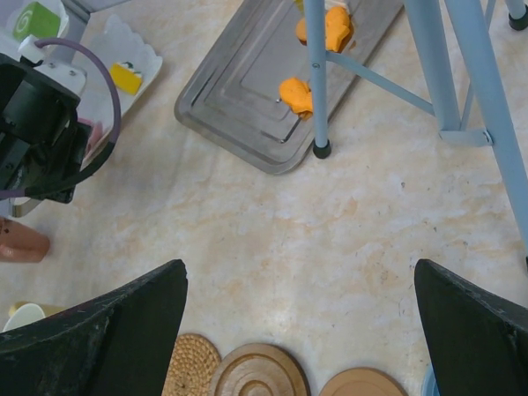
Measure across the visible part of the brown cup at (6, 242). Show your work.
Real span ≈ 6.2 cm
Endpoints: (5, 261), (9, 219)
Span in the image = √((9 − 5)² + (261 − 219)²) = 42 px
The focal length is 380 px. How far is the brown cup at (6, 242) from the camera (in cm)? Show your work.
Depth = focal length × real span ÷ span in the image = 380 × 6.2 ÷ 42 = 56.1 cm
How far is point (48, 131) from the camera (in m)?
0.341
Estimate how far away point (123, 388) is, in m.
0.096
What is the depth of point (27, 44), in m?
0.387
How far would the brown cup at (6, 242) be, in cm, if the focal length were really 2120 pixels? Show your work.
Depth = focal length × real span ÷ span in the image = 2120 × 6.2 ÷ 42 = 313.0 cm
